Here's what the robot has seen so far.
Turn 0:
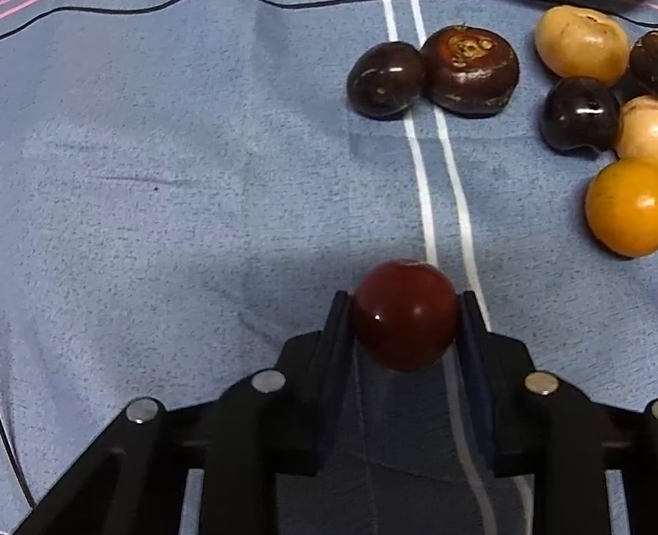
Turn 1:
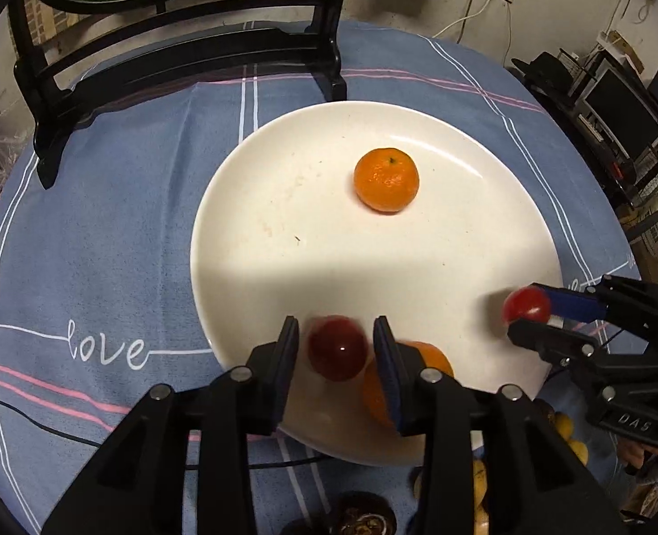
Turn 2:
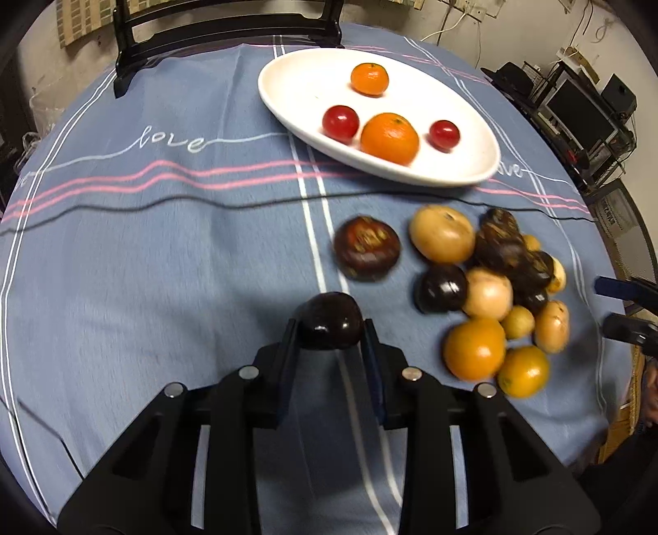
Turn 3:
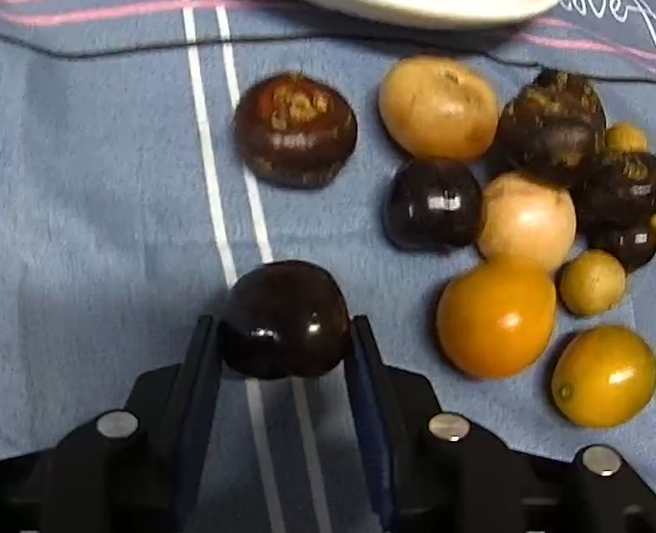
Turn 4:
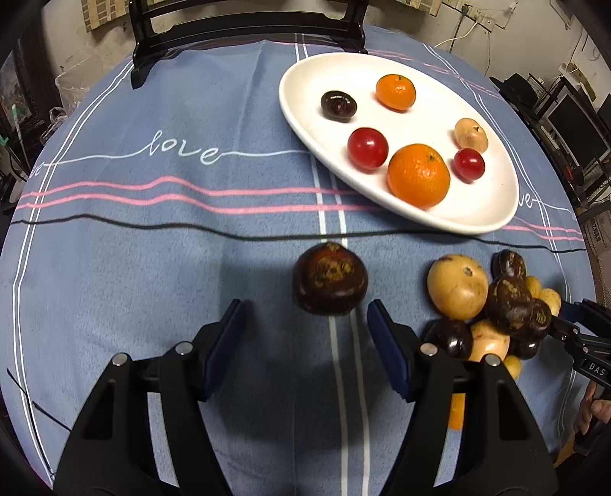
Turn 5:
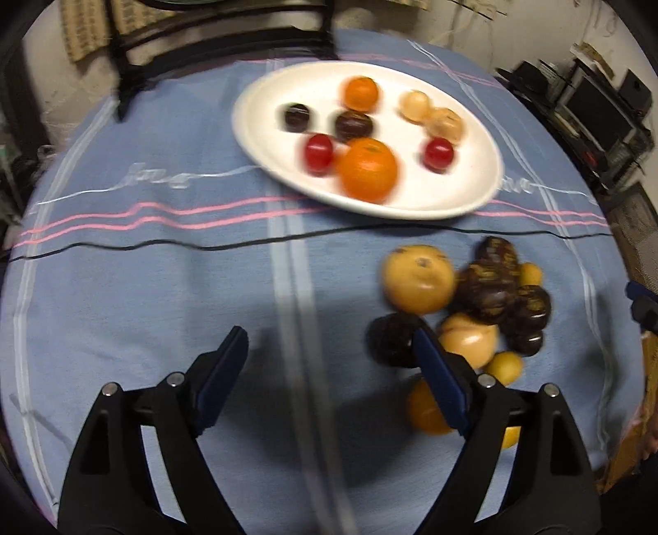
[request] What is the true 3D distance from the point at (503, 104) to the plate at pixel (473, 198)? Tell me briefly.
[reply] Looks like 0.345 m.
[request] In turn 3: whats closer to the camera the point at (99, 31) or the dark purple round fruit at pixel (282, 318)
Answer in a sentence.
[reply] Pretty sure it's the dark purple round fruit at pixel (282, 318).
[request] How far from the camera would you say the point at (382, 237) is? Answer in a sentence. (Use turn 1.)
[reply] The point at (382, 237) sits about 0.181 m away.
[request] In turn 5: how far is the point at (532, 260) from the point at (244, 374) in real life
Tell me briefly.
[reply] Looks like 0.254 m.
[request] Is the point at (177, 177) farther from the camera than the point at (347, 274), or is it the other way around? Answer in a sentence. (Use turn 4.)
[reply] The more distant is the point at (177, 177).
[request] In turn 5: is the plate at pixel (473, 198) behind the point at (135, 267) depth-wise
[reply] yes
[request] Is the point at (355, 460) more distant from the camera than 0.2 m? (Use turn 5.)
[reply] no
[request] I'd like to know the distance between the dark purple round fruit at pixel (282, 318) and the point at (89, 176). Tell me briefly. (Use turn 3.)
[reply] About 0.085 m, straight-line.
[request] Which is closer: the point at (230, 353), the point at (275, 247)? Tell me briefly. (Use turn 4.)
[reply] The point at (230, 353).
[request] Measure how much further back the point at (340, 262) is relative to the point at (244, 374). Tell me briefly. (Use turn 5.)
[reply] 0.038 m more distance.
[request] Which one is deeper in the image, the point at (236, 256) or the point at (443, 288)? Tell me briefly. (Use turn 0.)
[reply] Farther: the point at (236, 256)
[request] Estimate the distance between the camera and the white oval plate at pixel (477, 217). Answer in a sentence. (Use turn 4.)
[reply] The camera is 0.155 m from the white oval plate at pixel (477, 217).
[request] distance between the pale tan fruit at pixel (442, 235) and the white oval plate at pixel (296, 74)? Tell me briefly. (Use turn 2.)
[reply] 0.233 m or so.
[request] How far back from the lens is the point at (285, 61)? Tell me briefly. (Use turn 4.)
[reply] Looks like 0.247 m.
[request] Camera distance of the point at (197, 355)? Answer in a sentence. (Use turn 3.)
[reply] That's 0.104 m.
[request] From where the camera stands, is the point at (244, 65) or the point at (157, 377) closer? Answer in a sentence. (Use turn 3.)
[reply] I'd say the point at (157, 377).
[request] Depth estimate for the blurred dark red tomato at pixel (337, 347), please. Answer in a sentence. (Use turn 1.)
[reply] The blurred dark red tomato at pixel (337, 347) sits about 0.120 m away.
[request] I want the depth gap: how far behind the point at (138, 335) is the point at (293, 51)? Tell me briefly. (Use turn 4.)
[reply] Estimated 0.165 m.
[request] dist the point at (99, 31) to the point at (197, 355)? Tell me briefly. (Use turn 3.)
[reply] 0.139 m or so.
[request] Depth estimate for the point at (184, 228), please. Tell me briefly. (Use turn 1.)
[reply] 0.166 m or so.
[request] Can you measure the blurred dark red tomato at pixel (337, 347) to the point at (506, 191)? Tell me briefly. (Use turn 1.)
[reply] Just about 0.194 m.
